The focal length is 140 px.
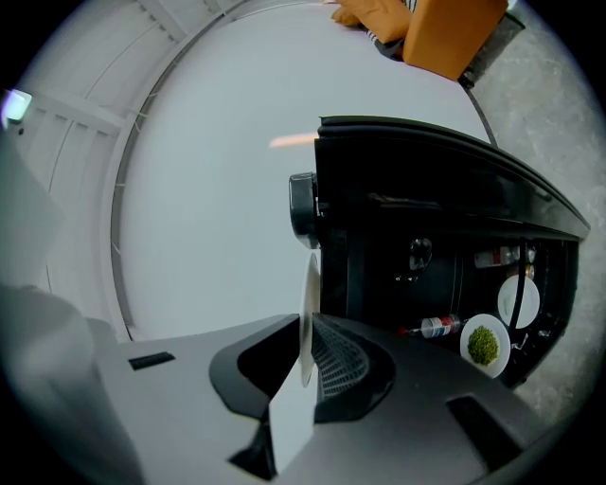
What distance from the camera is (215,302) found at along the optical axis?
515mm

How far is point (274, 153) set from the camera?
0.468 m

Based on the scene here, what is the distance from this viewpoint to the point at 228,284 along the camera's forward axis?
1.650 ft

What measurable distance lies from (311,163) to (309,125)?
16.6 centimetres

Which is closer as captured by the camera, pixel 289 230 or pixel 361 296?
pixel 361 296

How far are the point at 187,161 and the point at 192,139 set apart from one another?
0.430 ft

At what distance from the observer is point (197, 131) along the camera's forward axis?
0.529 m

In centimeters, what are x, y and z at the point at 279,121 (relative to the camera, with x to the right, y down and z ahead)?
(-9.5, -47.4, 46.3)

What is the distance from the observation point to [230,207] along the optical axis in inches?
19.60

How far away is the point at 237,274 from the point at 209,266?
5.40 inches

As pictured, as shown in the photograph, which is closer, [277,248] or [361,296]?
[361,296]

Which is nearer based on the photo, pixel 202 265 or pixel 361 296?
pixel 361 296

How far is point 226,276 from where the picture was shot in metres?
0.504

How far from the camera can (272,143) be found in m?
0.468

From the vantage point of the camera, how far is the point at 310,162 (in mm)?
450

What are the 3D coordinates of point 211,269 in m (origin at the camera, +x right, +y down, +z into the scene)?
(-0.371, 0.109, 0.515)

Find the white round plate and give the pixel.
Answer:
(310, 285)

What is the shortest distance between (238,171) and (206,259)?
36.8cm
